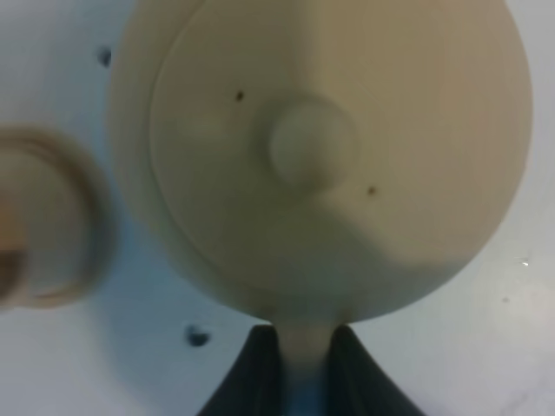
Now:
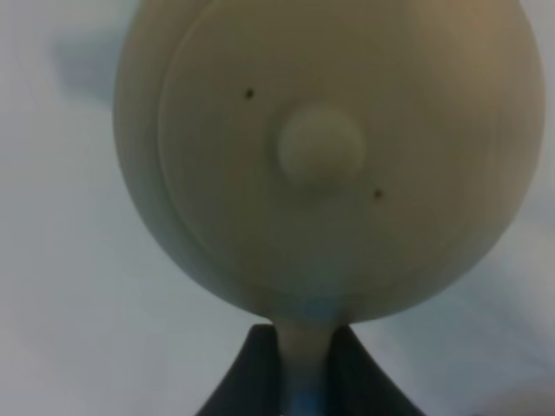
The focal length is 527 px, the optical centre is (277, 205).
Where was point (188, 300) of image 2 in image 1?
out of view
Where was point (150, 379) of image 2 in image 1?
out of view
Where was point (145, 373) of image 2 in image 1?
out of view
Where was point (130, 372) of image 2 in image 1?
out of view
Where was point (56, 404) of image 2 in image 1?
out of view
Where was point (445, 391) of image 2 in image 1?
out of view
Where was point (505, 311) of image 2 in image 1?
out of view
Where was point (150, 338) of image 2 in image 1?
out of view
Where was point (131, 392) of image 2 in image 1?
out of view
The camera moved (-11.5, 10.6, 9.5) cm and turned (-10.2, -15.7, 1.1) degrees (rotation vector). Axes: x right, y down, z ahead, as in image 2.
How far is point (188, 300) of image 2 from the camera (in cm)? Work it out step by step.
In image 1: out of view, so can't triangulate
Estimated depth ≈ 21.5 cm
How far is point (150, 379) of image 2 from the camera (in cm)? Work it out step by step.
In image 1: out of view, so can't triangulate
Estimated depth ≈ 23.0 cm
